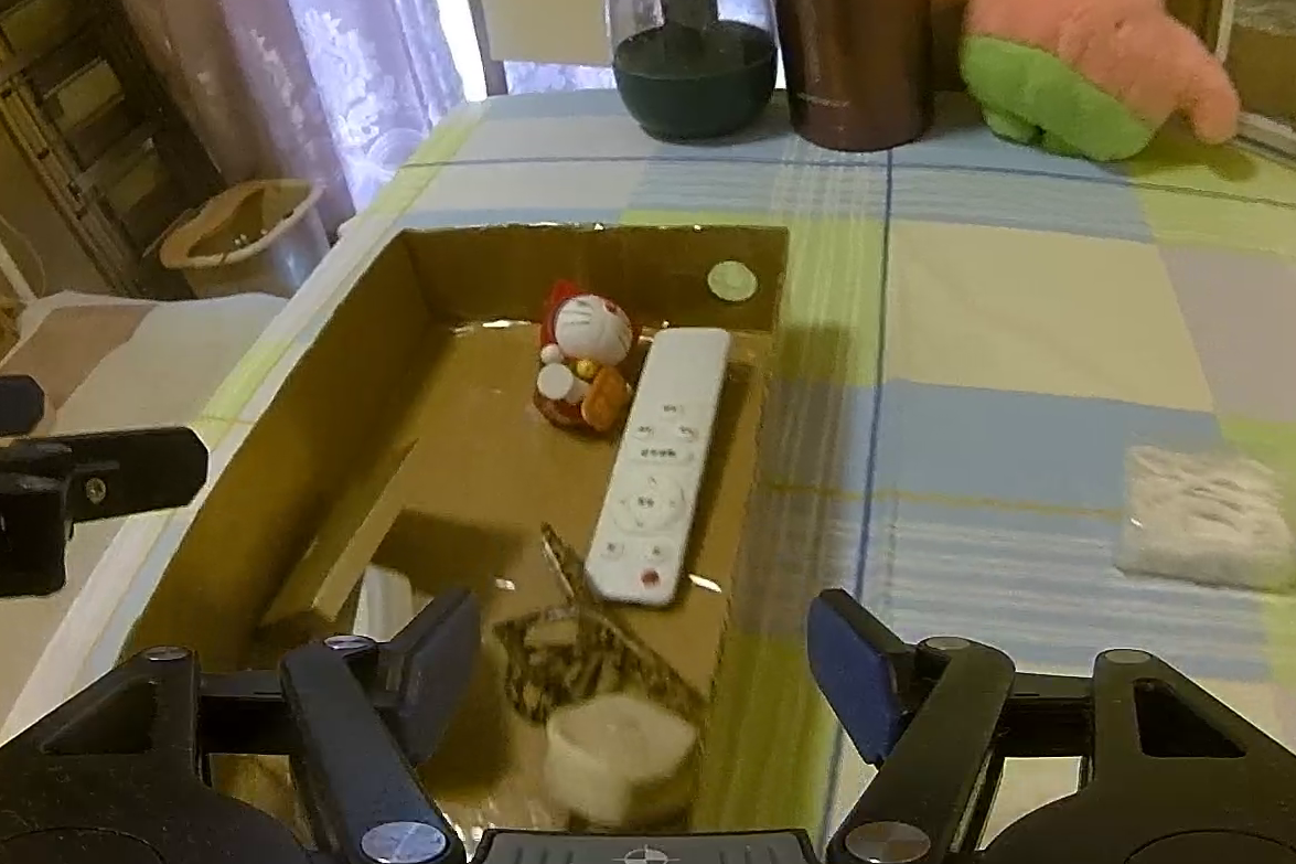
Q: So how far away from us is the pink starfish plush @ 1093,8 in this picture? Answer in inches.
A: 16.5 in
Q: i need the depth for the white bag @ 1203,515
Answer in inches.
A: 10.6 in
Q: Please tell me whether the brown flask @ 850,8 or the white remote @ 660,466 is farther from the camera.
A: the brown flask
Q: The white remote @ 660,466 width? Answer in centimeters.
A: 3.9 cm
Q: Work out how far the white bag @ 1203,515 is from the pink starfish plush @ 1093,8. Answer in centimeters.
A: 33.7 cm
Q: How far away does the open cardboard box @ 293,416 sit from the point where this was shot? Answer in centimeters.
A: 35.5 cm
